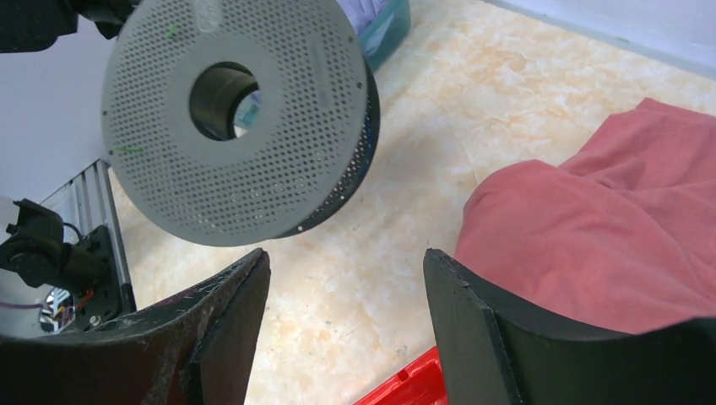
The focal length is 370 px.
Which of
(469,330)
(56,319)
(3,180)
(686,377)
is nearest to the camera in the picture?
(686,377)

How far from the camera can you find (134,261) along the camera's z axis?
0.565 meters

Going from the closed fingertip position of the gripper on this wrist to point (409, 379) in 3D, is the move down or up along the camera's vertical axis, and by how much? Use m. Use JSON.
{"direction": "down", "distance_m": 0.108}

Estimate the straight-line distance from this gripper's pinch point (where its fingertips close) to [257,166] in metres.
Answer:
0.124

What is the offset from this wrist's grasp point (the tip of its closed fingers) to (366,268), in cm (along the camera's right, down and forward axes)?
(1.3, 5.2, 26.7)

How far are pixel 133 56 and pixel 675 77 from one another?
0.535 m

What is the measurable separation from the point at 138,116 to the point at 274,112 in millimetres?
106

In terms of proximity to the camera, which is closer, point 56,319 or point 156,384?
point 156,384

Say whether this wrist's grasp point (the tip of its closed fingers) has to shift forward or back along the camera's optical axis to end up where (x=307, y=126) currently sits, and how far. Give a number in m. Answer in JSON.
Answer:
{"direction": "forward", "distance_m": 0.090}

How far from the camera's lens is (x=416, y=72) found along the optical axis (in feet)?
1.810

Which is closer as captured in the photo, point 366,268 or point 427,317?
point 427,317

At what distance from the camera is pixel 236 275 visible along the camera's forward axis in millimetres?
110

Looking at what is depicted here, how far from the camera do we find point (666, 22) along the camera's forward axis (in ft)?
1.381

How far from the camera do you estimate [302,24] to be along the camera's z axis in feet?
0.779

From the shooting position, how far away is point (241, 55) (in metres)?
0.247

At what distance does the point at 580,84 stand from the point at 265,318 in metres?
0.471

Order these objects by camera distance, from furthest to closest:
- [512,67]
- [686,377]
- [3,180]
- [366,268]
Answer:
[3,180]
[512,67]
[366,268]
[686,377]

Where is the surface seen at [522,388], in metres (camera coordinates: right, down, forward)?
(0.030, 0.034, 0.067)

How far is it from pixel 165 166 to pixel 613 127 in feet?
1.368

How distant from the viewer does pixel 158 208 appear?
0.846 feet

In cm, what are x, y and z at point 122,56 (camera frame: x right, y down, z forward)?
(-17.3, -10.8, 26.4)

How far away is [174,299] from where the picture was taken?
93mm

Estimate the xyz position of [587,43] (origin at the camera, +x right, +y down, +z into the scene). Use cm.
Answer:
(29.6, -20.9, 46.7)

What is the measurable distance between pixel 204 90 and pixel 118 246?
0.458 m

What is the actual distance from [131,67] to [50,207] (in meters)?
0.669

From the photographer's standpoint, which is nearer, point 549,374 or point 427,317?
point 549,374

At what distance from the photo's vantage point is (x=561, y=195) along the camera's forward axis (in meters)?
0.317
